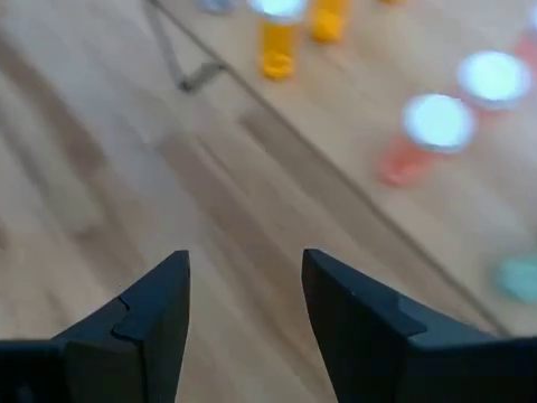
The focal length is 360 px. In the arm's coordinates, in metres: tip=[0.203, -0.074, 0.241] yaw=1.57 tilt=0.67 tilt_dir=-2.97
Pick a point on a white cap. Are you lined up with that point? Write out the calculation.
White cap: pixel (440, 124)
Going straight down, the gripper lands at: (265, 297)
Gap right in the image: about 0.115 m
Gap up in the image: about 0.099 m
Image right, in the arm's axes = (cos(yaw), sin(yaw)) = (cos(1.57), sin(1.57)) = (0.001, 1.000)
Image up, in the arm's axes = (-sin(yaw), cos(yaw)) = (-1.000, 0.001)
Move = gap right * image right + gap up * image up = 0.115 * (0.001, 1.000) + 0.099 * (-1.000, 0.001) = (-0.099, 0.115) m
Target = tip + move = (0.203, -0.074) + (-0.099, 0.115) = (0.104, 0.041) m
Length of the move = sqrt((-0.099)^2 + 0.115^2) = 0.152 m
Lined up (within 0.02 m)? 0.152 >= 0.02, so no
